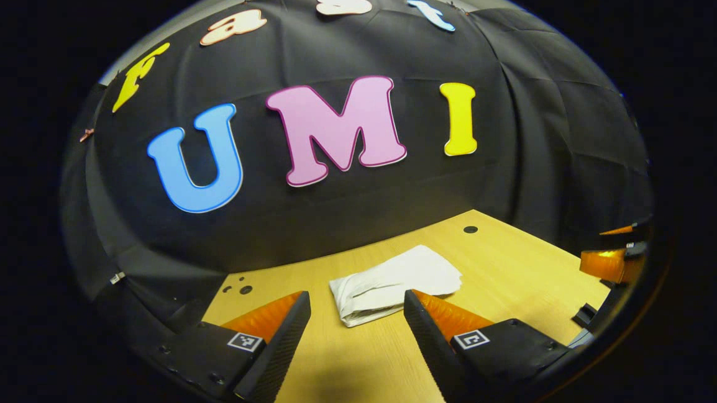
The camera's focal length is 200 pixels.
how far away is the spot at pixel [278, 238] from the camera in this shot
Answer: Roughly 585 millimeters.
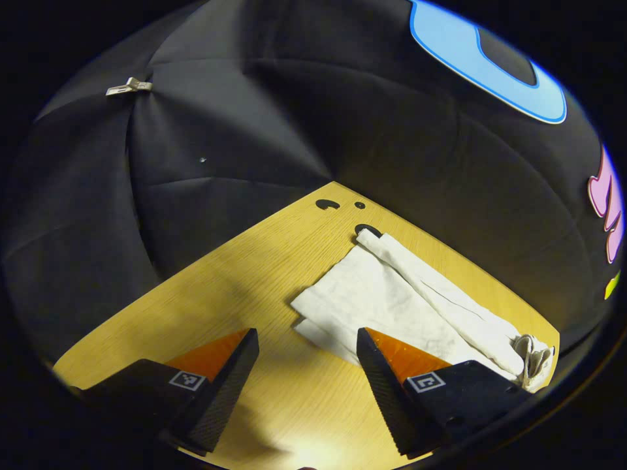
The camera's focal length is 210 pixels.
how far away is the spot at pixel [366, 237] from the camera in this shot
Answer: Roughly 300 millimeters.
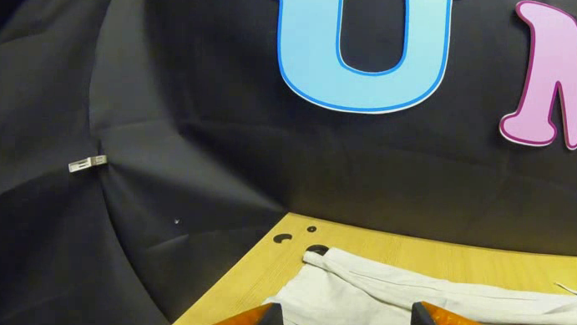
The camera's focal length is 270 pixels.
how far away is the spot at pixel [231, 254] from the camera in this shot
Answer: Roughly 733 millimeters.
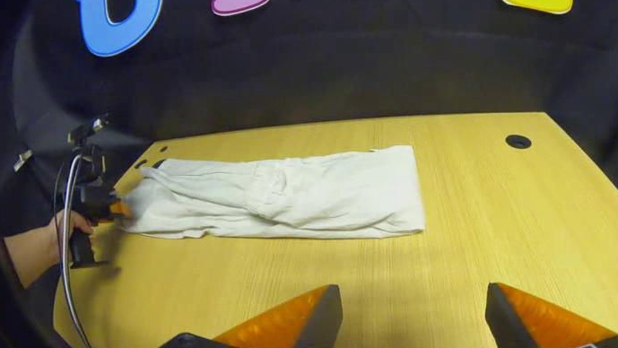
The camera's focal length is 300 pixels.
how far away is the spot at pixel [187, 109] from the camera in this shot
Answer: Roughly 696 millimeters.
